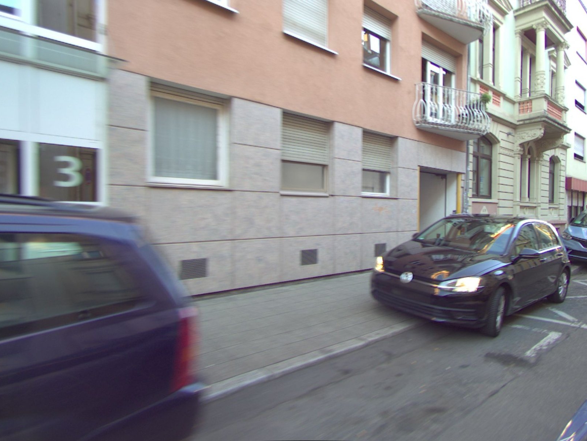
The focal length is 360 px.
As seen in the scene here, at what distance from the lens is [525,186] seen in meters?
14.0

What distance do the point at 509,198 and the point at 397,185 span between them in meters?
6.78

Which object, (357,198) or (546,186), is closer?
(357,198)

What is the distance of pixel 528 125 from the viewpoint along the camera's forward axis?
12.9 meters

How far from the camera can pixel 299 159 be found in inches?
270

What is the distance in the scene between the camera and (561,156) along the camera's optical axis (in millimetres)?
16578

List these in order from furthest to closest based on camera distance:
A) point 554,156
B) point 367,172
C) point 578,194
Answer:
1. point 578,194
2. point 554,156
3. point 367,172

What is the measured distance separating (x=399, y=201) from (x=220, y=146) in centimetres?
458

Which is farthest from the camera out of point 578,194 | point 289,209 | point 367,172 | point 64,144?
point 578,194

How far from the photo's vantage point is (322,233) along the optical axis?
278 inches

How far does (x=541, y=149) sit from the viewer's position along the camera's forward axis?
14.5 m

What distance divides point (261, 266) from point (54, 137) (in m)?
3.37

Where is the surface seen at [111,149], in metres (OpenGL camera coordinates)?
(-2.32, 0.87, -4.74)

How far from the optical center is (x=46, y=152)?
5.73m

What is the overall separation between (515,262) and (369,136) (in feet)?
14.3

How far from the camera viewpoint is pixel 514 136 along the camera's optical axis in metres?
12.9

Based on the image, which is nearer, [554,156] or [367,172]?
[367,172]

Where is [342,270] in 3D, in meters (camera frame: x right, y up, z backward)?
(1.02, -0.99, -7.44)

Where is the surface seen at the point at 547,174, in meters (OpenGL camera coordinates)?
(11.05, 1.92, -15.35)

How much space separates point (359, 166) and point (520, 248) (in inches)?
142

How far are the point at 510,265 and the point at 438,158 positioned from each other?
558 cm

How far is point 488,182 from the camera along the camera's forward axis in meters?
12.8
